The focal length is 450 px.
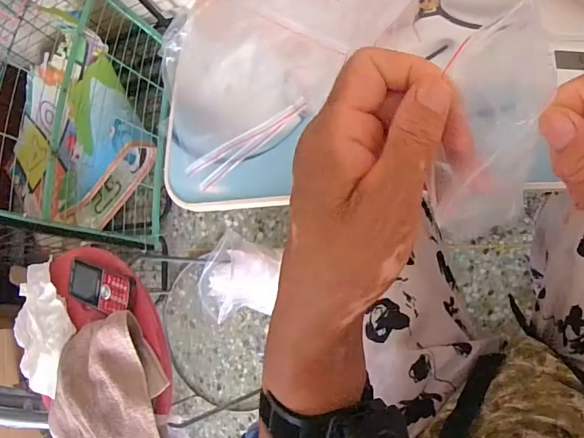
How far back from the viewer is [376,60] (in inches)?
7.61

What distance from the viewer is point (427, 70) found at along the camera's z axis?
0.189 meters

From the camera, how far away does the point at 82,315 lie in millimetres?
588

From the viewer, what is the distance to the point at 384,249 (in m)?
0.181

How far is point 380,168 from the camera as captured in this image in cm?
18.1

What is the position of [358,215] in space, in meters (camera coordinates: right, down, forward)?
(0.026, -0.001, 0.179)

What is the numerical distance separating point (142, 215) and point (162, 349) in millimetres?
613

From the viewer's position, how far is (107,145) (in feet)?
3.479

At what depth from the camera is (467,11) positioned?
0.440 m

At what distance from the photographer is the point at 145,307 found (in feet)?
1.817

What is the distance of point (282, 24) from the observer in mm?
383

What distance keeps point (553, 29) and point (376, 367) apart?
0.343 meters

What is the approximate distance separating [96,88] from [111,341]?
2.658ft

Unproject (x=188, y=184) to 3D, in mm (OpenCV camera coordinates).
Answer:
(-102, -33, 433)

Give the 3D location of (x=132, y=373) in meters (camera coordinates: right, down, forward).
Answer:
(-0.201, 0.174, 0.497)
